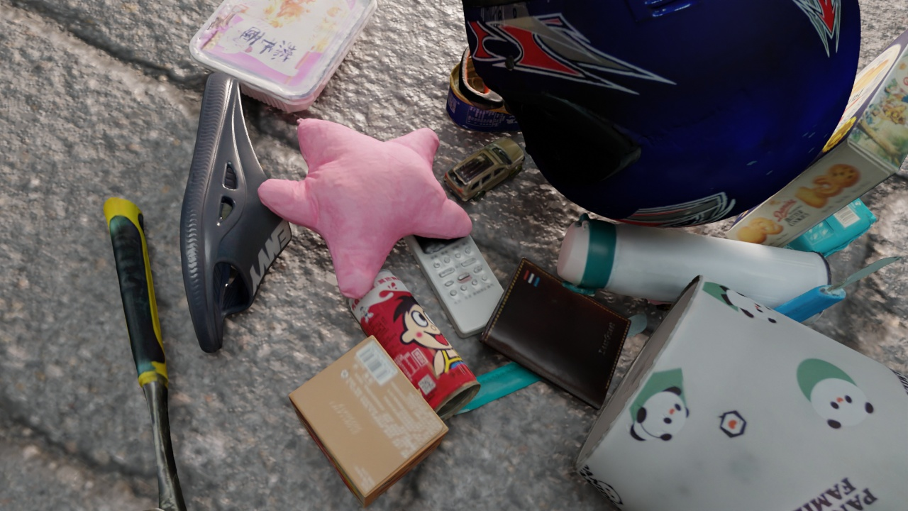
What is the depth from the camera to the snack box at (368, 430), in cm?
51.0
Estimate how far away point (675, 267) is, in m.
0.546
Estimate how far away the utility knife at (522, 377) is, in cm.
59.4
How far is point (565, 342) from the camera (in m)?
0.579
